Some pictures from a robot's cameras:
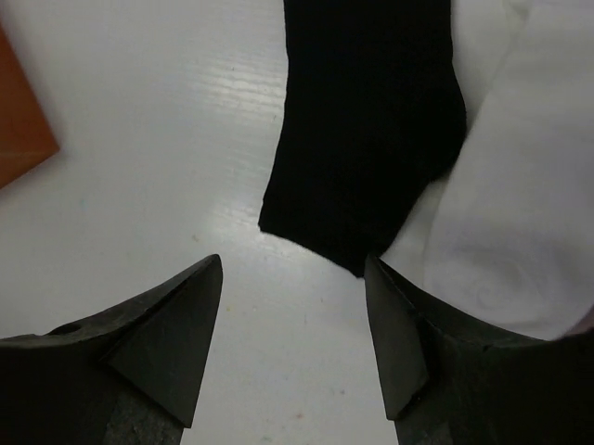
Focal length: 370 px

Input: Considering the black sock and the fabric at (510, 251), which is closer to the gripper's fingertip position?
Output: The black sock
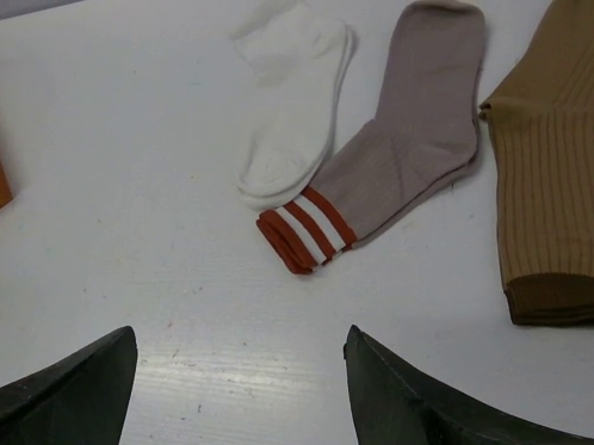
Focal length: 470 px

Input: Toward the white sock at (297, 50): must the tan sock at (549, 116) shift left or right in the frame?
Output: Left
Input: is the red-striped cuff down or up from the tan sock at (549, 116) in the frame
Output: Down
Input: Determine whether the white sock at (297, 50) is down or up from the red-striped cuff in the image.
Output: Up
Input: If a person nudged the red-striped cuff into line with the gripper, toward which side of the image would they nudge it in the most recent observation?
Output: Left
